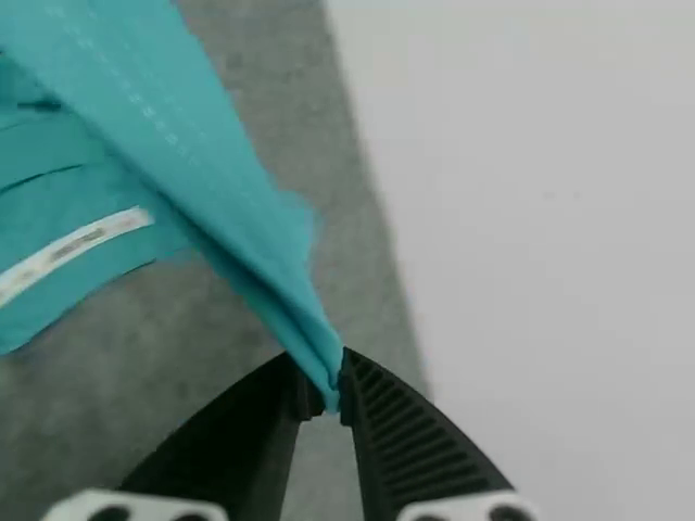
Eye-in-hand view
**Point 478,307 or point 323,290: which one is nearer the camera?**
point 323,290

**Which is the more faraway one, point 519,339 or point 550,38?**
point 519,339

**From point 409,154, how far is point 329,180? Give it in cm.**
around 6.3 centimeters

**Which one is more distant from the lens: point 329,180 or point 418,278?**
point 418,278

**does the camera sit more than 20 centimeters from point 409,154**
yes

